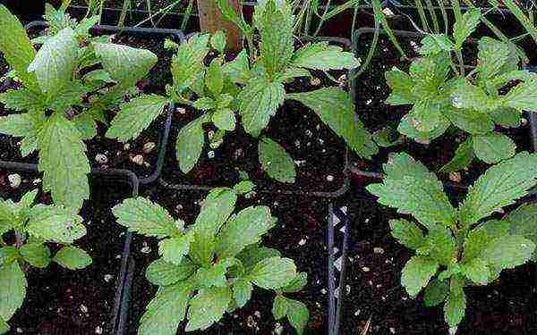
Say the depth of the leaf cluster near [464, 93]. Give it in metres. Round it. Digits only. 0.48
Can I get the width of the leaf cluster near [464, 93] in metres? Round it. Digits only. 0.07
will need to grip the green leaf near [63, 162], how wide is it
Give it in metres. Round it. Digits only. 0.02
Give me the depth of the green leaf near [63, 162]. Give it in metres. Round it. Digits only. 0.48
